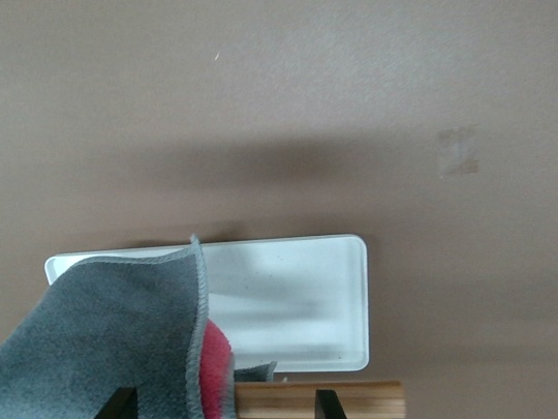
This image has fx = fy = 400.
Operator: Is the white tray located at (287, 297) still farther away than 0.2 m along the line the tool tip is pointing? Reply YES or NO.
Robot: NO
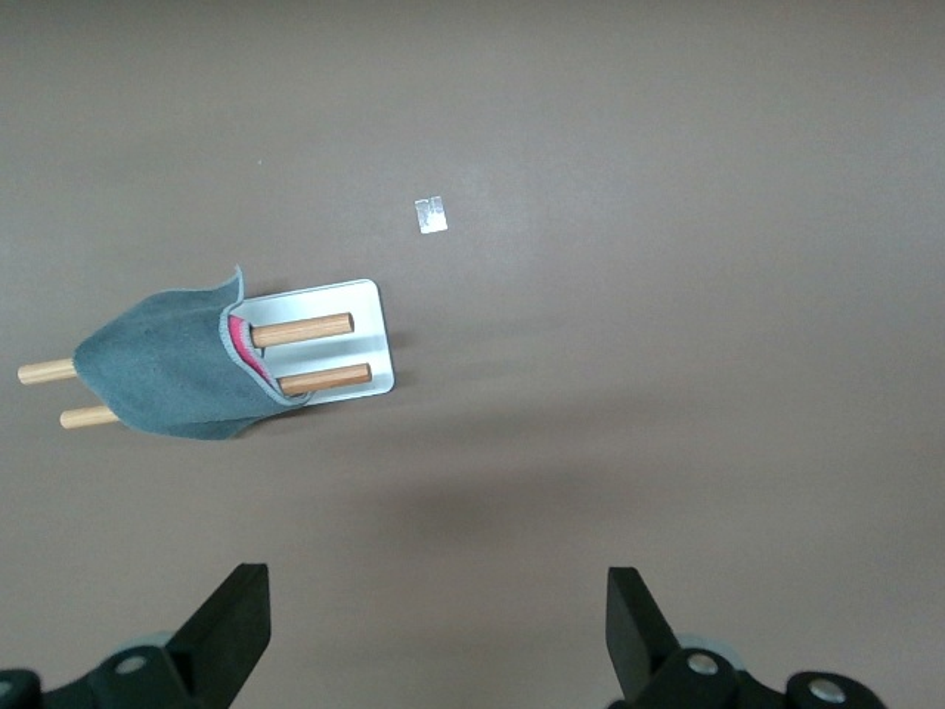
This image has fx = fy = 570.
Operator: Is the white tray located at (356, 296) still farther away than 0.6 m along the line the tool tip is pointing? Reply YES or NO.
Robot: NO
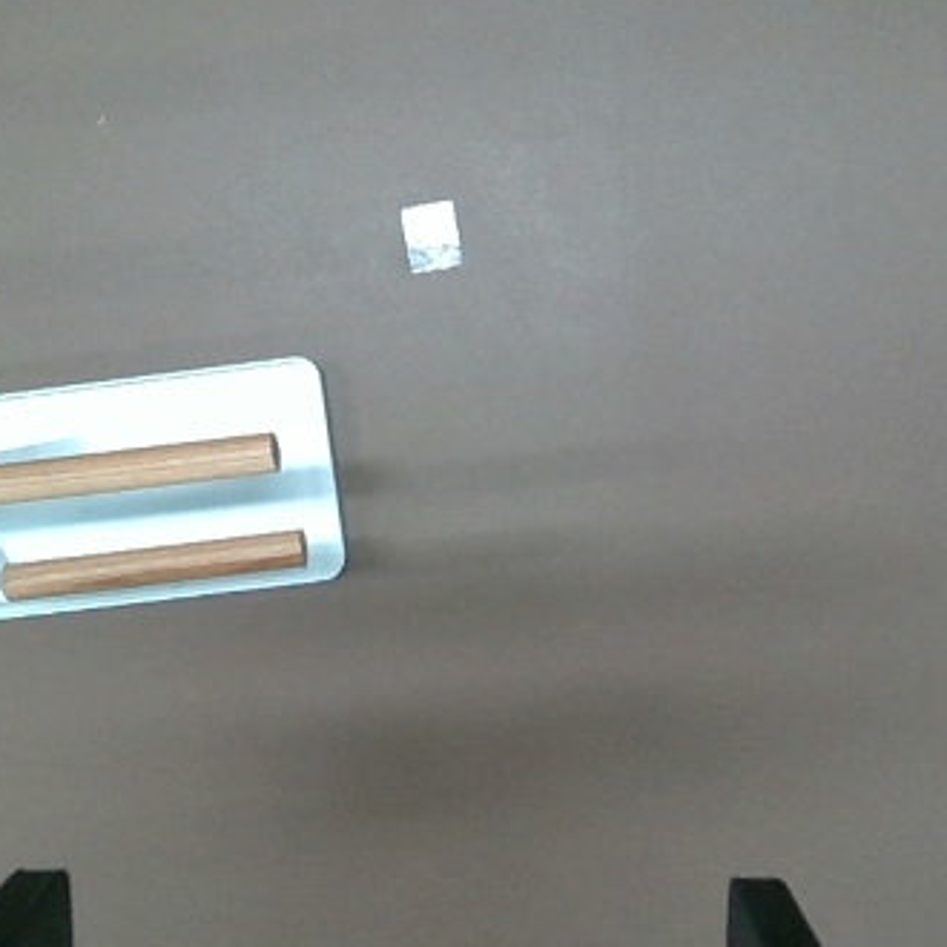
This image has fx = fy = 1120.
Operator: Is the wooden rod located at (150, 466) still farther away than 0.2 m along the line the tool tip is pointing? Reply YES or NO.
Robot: YES
